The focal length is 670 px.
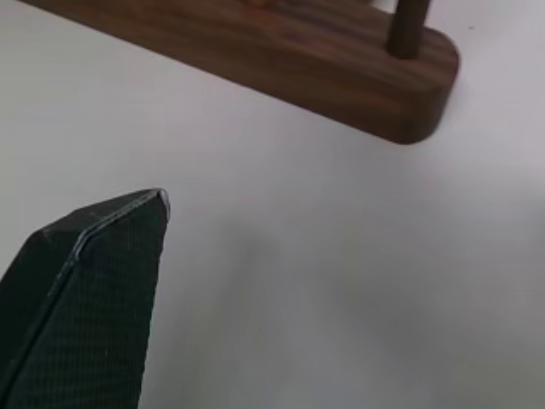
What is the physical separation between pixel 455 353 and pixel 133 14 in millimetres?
109

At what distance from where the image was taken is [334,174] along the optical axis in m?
0.15

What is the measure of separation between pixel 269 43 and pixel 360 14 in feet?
0.08

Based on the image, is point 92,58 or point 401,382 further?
point 92,58

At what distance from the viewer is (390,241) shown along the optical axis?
0.456 ft

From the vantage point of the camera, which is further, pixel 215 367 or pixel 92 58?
pixel 92 58

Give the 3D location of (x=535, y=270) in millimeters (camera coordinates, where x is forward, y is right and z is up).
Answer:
(134, 54, -13)

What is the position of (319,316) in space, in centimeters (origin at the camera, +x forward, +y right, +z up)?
(12.8, 0.9, -2.1)

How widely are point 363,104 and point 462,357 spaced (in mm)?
61

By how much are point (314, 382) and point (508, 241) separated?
5.2 cm

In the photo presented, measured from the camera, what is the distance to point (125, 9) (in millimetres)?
165

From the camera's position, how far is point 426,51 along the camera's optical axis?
0.497 feet

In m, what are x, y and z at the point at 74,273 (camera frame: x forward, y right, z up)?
(0.074, -0.021, -0.007)

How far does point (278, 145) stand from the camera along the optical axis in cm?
15.4

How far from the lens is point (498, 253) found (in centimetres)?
13.7

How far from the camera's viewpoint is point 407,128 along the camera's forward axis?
0.500 feet

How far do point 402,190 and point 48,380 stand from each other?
0.10 meters

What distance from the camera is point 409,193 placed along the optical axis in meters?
0.15

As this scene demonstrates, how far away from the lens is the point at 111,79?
0.538ft
